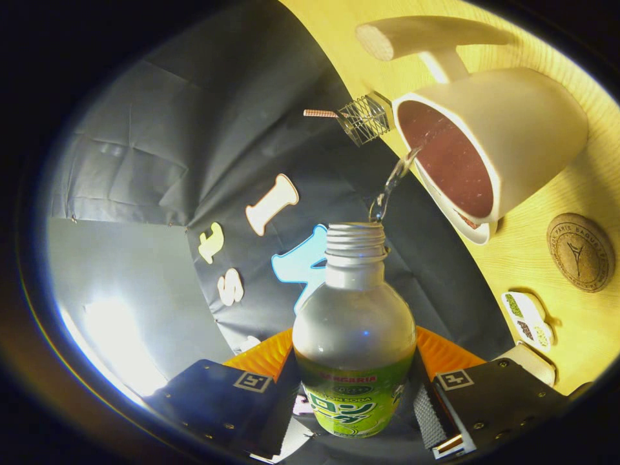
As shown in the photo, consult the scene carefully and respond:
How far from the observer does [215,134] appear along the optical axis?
2.436 ft

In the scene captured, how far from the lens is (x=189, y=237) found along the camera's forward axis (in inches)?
50.48

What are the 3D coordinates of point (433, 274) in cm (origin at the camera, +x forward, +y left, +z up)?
(50.5, -33.7, -13.6)

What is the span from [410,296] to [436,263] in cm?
13.2

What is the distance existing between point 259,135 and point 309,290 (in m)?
0.75

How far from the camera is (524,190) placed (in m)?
0.05

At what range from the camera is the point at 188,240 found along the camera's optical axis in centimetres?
129.1

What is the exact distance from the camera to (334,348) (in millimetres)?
78

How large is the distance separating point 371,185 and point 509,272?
1.624 ft

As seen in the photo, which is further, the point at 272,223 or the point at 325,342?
the point at 272,223

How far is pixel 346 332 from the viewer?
78 millimetres

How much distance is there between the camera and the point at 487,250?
27.8cm

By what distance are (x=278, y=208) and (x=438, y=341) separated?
794mm

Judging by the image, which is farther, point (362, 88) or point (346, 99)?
point (346, 99)

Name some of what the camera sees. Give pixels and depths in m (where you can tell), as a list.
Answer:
- white cup [517,135]: 0.041 m
- wooden table [614,168]
- round cork coaster [580,252]
- thin clear stream [391,184]
- clear bottle [354,322]

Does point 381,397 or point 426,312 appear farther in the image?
point 426,312

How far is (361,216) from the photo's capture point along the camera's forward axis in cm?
64.1

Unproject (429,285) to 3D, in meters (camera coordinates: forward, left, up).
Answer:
(0.506, -0.329, -0.173)
